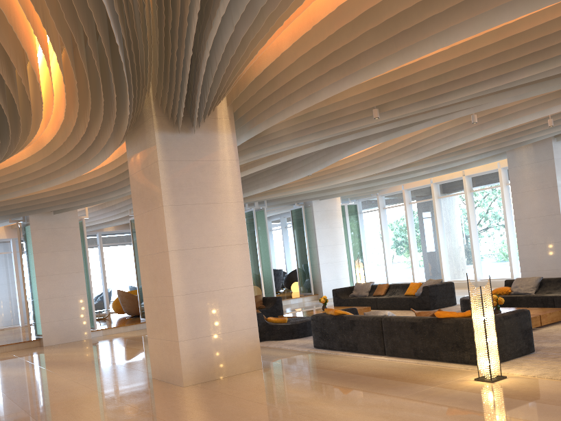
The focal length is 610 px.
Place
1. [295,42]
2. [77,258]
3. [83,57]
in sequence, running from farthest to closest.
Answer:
[77,258] > [295,42] > [83,57]

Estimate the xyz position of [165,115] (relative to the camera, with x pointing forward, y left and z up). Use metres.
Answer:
(8.68, 1.59, 1.31)

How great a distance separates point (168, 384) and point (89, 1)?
5.64 metres

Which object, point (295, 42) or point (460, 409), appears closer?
point (460, 409)

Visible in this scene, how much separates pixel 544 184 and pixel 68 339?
12.9m

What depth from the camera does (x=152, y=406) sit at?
7329mm

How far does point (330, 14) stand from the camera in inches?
251

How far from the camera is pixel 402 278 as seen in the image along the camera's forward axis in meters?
21.6

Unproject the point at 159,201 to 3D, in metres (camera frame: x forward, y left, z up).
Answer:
(8.59, 1.67, 0.12)

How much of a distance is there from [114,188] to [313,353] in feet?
22.2

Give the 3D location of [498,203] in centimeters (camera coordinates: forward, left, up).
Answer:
(1789, -654, 22)

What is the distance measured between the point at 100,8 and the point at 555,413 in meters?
5.27

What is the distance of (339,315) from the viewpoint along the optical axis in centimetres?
958

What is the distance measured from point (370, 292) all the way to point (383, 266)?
6.18 metres

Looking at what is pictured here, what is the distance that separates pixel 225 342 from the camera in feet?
28.5

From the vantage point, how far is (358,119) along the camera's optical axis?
955 cm

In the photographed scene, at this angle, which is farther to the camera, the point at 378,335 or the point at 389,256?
the point at 389,256

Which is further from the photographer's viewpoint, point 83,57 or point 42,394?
point 42,394

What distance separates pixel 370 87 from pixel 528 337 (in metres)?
4.02

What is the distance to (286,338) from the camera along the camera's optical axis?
11.7m

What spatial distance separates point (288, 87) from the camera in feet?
25.9

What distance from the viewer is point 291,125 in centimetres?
1015

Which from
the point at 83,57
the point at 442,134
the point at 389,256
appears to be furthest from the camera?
the point at 389,256
